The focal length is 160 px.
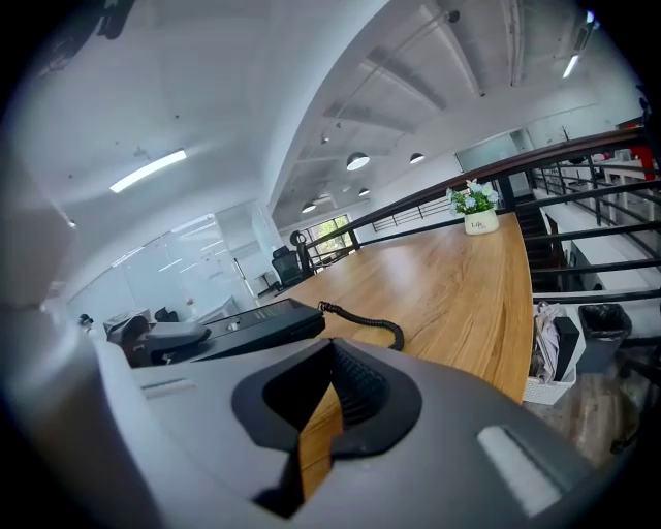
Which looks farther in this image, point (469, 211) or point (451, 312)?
point (469, 211)

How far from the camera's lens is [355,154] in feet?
9.011

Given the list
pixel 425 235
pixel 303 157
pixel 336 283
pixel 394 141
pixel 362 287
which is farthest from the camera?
pixel 394 141

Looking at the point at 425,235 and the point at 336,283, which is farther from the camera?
the point at 425,235

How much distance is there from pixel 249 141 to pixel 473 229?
11.593 feet

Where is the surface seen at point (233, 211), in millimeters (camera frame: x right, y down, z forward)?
(-2052, -1059, 2821)

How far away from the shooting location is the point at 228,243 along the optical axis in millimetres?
2832

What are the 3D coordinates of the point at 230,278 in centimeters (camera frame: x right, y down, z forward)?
(-197.6, 30.3, 268.8)

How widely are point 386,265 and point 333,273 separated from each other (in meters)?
0.337

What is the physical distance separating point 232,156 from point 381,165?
5234 millimetres

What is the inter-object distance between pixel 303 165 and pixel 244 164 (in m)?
1.941

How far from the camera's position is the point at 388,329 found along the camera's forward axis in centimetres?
26.9

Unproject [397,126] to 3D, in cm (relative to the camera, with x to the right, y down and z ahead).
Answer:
(191.1, -410.6, 364.4)

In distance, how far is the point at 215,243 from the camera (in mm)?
2576

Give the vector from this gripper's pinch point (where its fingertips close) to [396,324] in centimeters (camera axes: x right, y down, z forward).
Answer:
(12.1, 6.1, 15.7)

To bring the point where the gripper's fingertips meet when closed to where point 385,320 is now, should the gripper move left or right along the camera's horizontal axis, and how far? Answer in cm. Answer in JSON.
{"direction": "right", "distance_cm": 10.8}

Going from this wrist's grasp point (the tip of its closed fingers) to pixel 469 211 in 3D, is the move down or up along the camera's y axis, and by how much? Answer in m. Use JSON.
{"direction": "up", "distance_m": 0.234}

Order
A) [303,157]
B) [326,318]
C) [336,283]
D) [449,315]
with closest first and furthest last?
[449,315]
[326,318]
[336,283]
[303,157]

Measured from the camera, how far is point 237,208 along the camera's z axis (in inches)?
111.20

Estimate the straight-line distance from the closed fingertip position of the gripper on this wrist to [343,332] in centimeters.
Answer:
24.1

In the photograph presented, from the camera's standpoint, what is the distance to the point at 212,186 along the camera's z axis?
244.2 centimetres

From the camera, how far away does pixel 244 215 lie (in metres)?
2.962

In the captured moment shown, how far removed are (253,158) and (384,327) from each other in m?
3.851

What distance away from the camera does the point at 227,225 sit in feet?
9.123

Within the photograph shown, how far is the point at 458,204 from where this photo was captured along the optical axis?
1.499ft

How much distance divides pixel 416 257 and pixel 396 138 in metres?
5.949

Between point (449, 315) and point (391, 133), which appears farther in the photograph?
point (391, 133)
